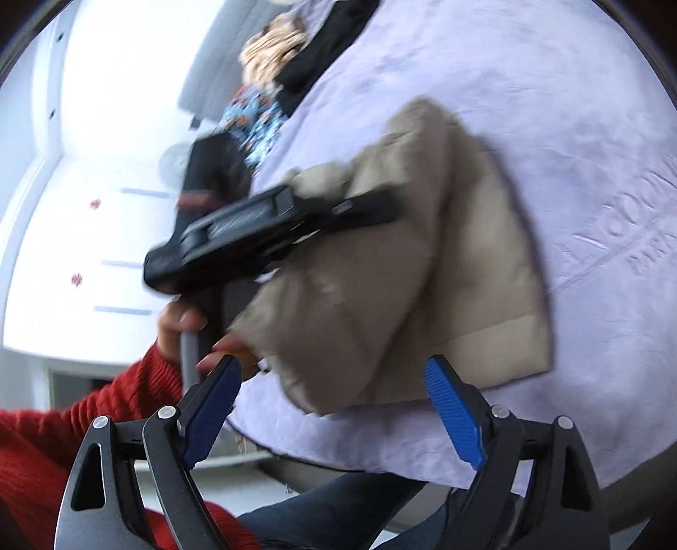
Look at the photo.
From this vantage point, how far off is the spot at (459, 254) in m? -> The spot at (459, 254) sits about 0.193 m away.
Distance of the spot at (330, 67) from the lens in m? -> 0.506 m, roughly.
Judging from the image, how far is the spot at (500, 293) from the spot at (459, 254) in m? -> Close to 0.048 m.
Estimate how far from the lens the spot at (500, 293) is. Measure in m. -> 0.164 m.
